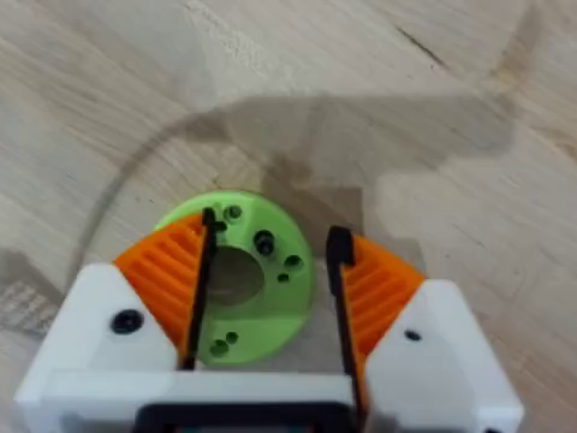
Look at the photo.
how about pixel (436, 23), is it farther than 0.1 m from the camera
Yes.
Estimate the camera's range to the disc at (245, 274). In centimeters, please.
About 22.8 cm.
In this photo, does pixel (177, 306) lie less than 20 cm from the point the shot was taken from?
Yes.
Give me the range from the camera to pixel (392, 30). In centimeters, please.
About 21.6 cm.
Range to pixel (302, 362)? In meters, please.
About 0.243 m.
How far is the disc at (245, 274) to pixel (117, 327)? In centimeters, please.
About 9.4 cm.
